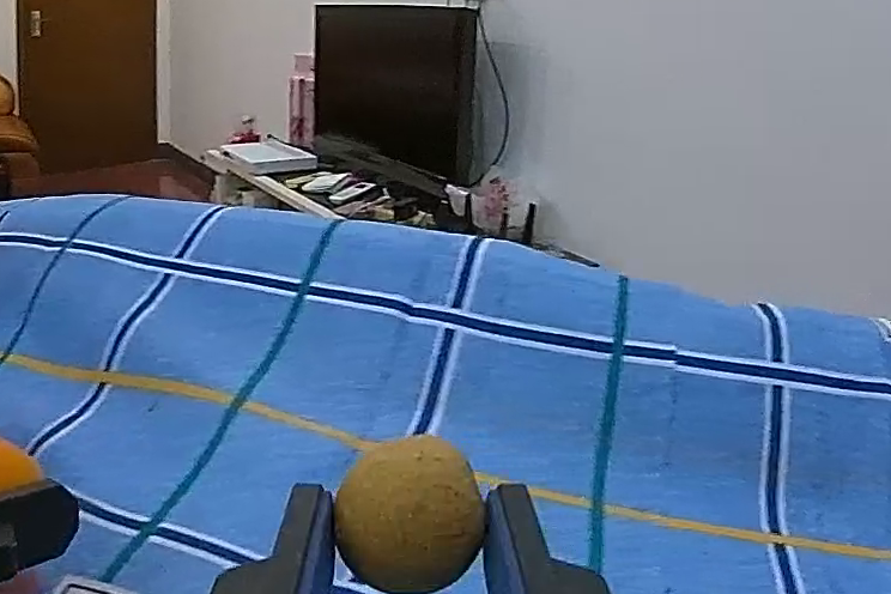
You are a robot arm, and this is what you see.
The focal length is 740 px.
What's the small brownish round fruit @ 410,521's width? (in cm)
2.4 centimetres.

Along the viewing direction, how far away is the small brownish round fruit @ 410,521? (in cm)
11.1 centimetres.

